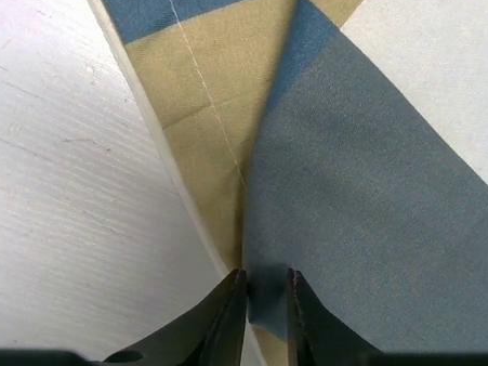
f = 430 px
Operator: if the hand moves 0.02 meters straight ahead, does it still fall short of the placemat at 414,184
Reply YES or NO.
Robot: YES
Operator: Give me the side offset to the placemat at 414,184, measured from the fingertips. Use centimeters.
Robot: 5.9 centimeters right
